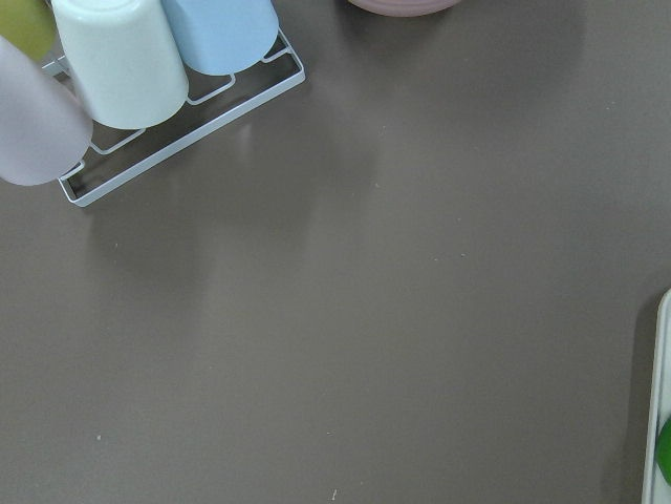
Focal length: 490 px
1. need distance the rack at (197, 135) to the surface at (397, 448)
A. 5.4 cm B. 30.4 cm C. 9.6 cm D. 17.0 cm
B.
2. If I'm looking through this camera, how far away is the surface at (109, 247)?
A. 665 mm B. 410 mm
B.
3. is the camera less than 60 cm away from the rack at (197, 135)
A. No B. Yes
B.
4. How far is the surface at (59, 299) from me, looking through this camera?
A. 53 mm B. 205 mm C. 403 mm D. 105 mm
C.
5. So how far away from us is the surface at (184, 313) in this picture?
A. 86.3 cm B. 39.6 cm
B.
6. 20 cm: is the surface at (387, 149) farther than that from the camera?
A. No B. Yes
B.
